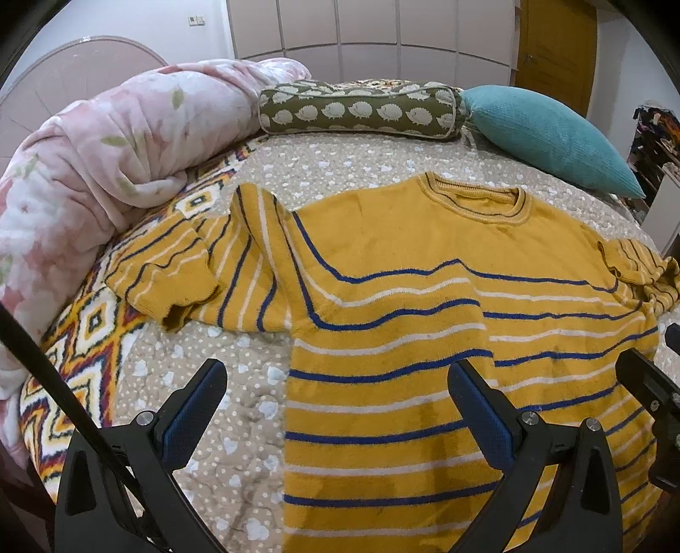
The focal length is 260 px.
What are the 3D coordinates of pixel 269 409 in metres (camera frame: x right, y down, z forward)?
(-0.047, 0.084, 0.161)

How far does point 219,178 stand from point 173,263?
0.783 ft

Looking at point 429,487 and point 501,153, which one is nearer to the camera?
point 429,487

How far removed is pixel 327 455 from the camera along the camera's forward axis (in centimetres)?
13.3

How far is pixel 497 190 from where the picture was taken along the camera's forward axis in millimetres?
294

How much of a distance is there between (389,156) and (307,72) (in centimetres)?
89.0

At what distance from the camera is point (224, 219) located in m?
0.29

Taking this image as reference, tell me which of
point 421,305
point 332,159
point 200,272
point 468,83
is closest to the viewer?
point 421,305

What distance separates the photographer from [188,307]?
0.662 feet

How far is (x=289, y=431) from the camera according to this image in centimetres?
14.3

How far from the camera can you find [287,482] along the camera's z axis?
4.71 inches

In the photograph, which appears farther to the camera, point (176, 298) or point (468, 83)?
point (468, 83)

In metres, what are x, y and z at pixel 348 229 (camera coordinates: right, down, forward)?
(0.010, -0.055, 0.255)

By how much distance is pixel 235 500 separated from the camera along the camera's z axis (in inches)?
4.60

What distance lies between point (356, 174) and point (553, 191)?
0.34 metres

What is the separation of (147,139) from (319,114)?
1.029ft

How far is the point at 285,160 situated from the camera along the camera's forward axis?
39.8 centimetres

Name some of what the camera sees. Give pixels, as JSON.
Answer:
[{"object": "patterned orange-and-white blanket", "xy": [84, 340]}, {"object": "pink floral duvet", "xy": [106, 161]}]
